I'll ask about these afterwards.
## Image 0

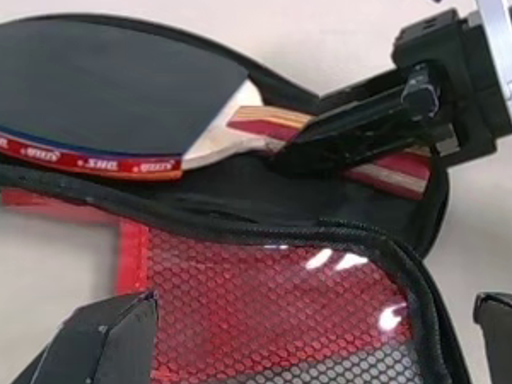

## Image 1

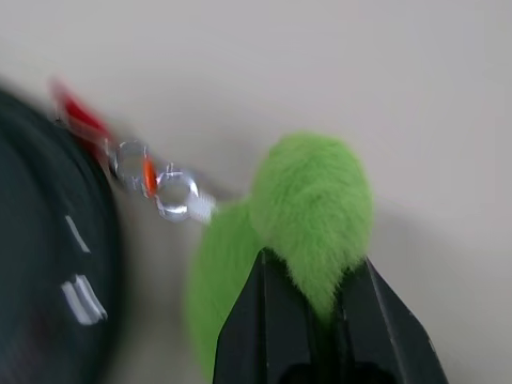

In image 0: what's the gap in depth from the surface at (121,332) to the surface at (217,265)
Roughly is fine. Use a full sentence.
The range offset of the surface at (217,265) beyond the surface at (121,332) is 0.18 m.
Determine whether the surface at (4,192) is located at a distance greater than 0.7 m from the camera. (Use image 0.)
No
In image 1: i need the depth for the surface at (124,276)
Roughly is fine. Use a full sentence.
Measured from the camera, the surface at (124,276) is 0.13 m away.
